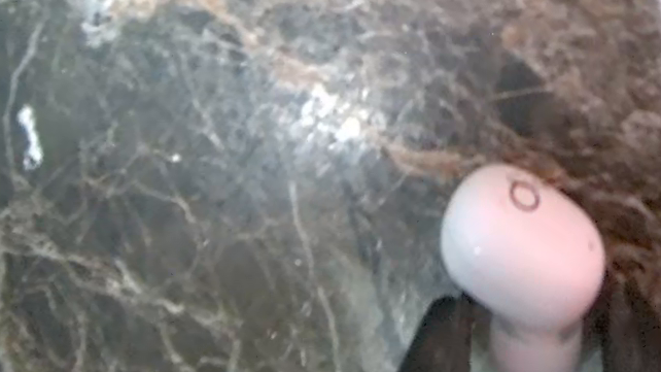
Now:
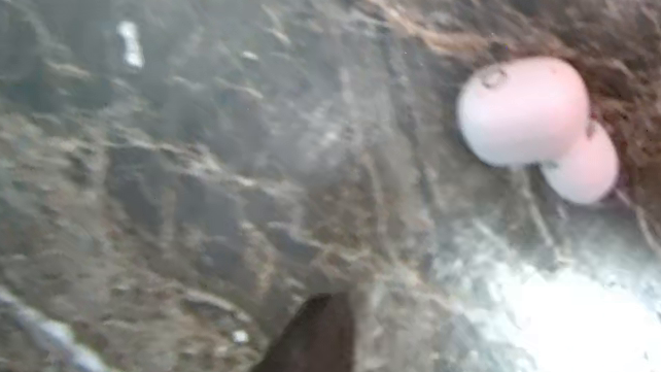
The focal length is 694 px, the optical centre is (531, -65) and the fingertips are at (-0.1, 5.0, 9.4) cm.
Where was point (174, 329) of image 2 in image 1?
out of view
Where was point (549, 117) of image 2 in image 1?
[555, 266]
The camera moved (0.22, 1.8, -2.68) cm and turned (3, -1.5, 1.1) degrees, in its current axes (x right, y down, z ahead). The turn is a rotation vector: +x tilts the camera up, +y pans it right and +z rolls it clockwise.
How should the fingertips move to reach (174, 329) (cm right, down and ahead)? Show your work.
In image 1: out of view, so can't triangulate
Depth ≈ 14.5 cm
Right of the camera ≈ -7.5 cm
Down from the camera ≈ 7.7 cm
From the fingertips = (right, down, depth) - fingertips = (-7.5, 7.7, 14.5) - (-0.1, 5.0, 9.4) = (-7.4, 2.7, 5.1) cm
Is that point where the fingertips would close? no
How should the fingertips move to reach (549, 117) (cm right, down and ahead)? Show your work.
In image 1: (555, 266)
Lens distortion: small
With the camera's turn undone = (555, 266) rotated by (-3, 1.5, -1.1) degrees = (581, 312)
Parallax in y = 312 - 117 = 195 px
Pixels from centre = 312 - (-65) = 377 px
Depth = (focal length * move down - pixels from centre * move ahead) / parallax = (694 * 1.8 - 377 * (-2.68)) / 195 = (1249.2 - (-1010.36)) / 195 = 2259.56 / 195 = 11.6 cm
Right of the camera ≈ 0.3 cm
Down from the camera ≈ 2.8 cm
From the fingertips = (right, down, depth) - fingertips = (0.3, 2.8, 11.6) - (-0.1, 5.0, 9.4) = (0.4, -2.2, 2.2) cm
Is that point where the fingertips would close? no
